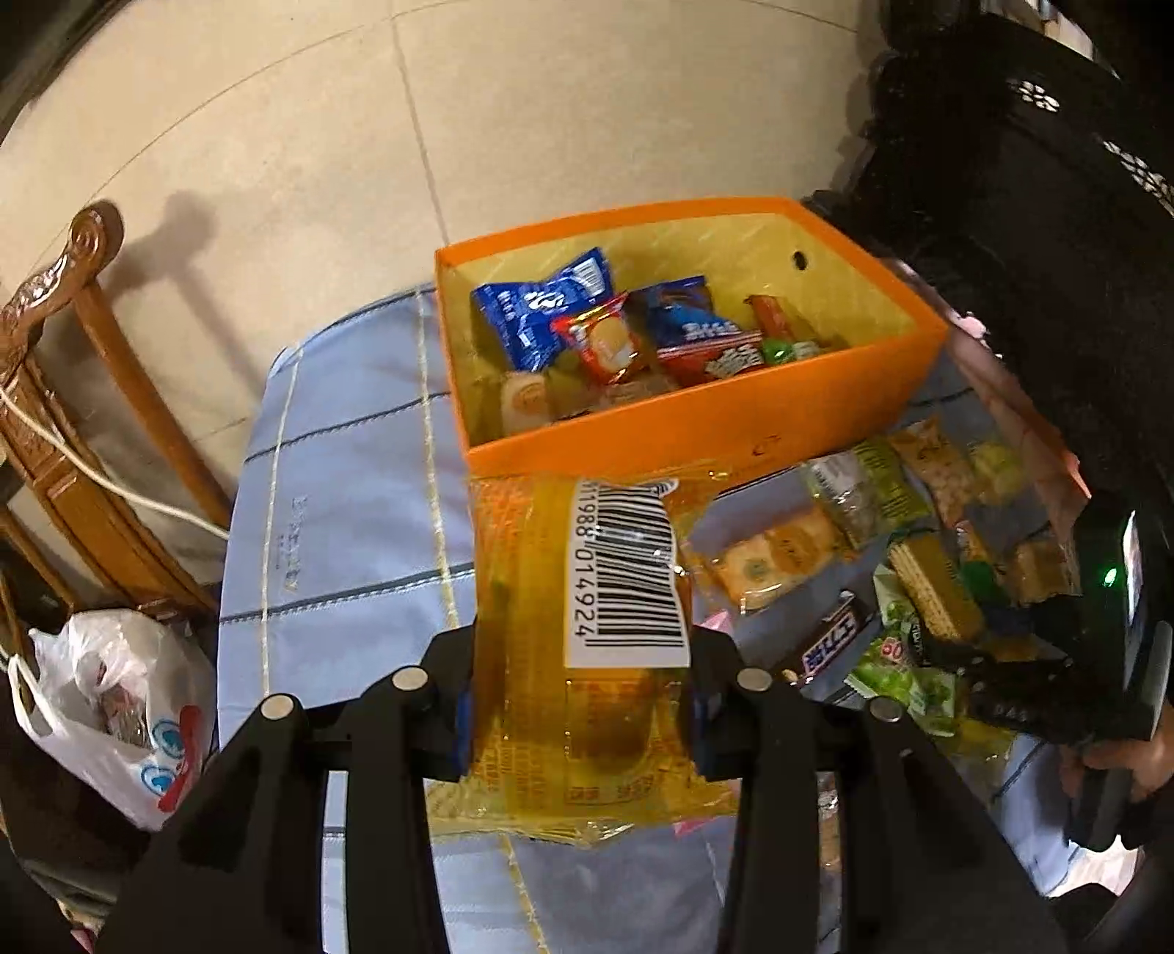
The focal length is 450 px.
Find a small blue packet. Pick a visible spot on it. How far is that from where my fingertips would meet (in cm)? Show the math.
Where the fingertips would meet: at (577, 603), depth ≈ 13.1 cm
Small blue packet: at (519, 310), depth ≈ 34.0 cm
Ahead = object depth − fingertip depth = 34.0 − 13.1 = 20.9 cm
Right of the fingertips ≈ -4.7 cm
Down from the fingertips ≈ -17.5 cm
Distance = √(ahead² + right² + down²) = √(20.9² + (-4.7)² + (-17.5)²) = 27.7 cm
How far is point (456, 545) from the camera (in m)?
0.292
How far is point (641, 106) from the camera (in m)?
0.321
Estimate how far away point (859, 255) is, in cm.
28.0
